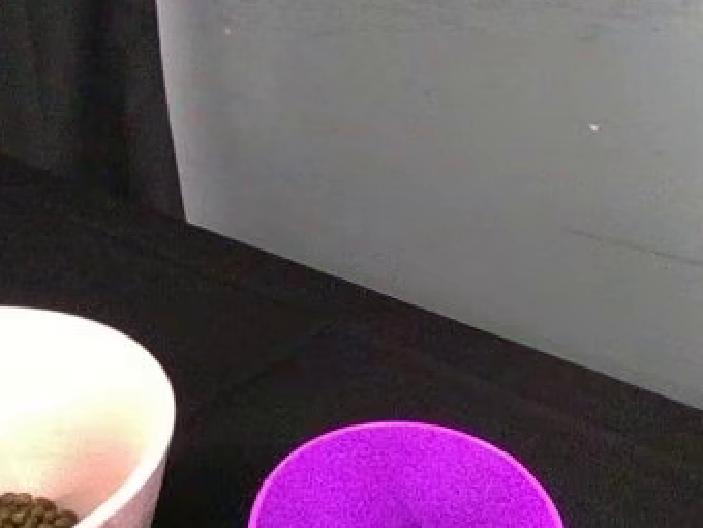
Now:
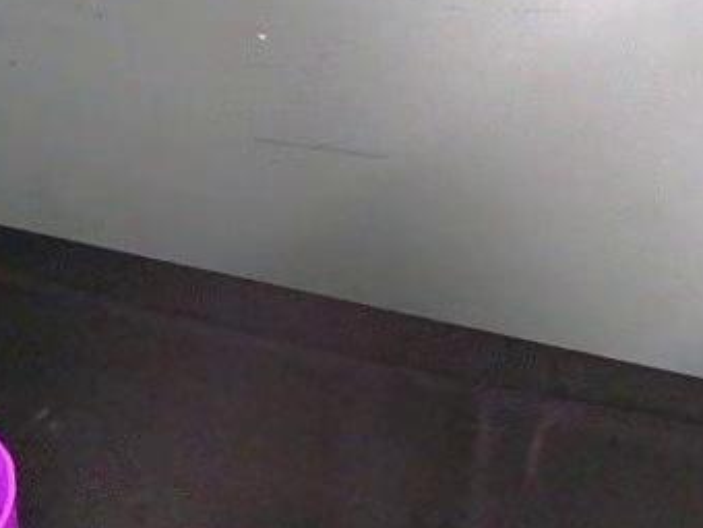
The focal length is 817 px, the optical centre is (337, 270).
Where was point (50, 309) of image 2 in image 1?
[413, 374]
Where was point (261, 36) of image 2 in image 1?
[594, 128]
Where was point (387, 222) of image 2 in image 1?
[699, 332]
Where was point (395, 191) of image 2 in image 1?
out of view
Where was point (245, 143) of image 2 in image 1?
[554, 231]
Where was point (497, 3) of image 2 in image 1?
out of view
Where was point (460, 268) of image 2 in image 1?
out of view
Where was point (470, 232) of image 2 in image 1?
out of view
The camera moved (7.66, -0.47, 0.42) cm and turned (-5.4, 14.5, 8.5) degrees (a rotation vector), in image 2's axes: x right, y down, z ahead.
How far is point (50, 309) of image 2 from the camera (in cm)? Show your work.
Same point in image 1: (413, 374)
Lens distortion: small
With the camera's turn undone = (413, 374) rotated by (5.4, -14.5, -8.5) degrees = (215, 300)
Disparity in x = 215 − 50 = 165 px
Pixels from centre = 215 − 337 = -122 px
Depth = (focal length × move right − pixels from centre × move ahead) ÷ disparity = (817 × 7.66 − (-122) × 0.42) ÷ 165 = (6258.22 − (-51.24)) ÷ 165 = 6309.46 ÷ 165 = 38.2 cm
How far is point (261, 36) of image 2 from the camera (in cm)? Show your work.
Same point in image 1: (594, 128)
Lens distortion: small
With the camera's turn undone = (594, 128) rotated by (5.4, -14.5, -8.5) degrees = (354, 34)
Disparity in x = 354 − 261 = 93 px
Pixels from centre = 354 − 337 = 17 px
Depth = (focal length × move right − pixels from centre × move ahead) ÷ disparity = (817 × 7.66 − 17 × 0.42) ÷ 93 = (6258.22 − 7.14) ÷ 93 = 6251.08 ÷ 93 = 67.2 cm
